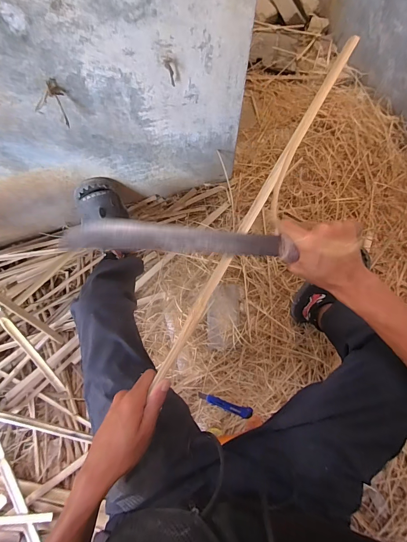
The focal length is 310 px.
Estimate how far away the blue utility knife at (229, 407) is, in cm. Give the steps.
Edge pixels: (199, 397), (253, 414)
Actual span across the view ≈ 16.7 cm
Span in the image = √((253 − 199)² + (414 − 397)²) = 57 px
Distance = focal length × actual span / span in the image = 310 × 16.7 / 57 = 90.8 cm
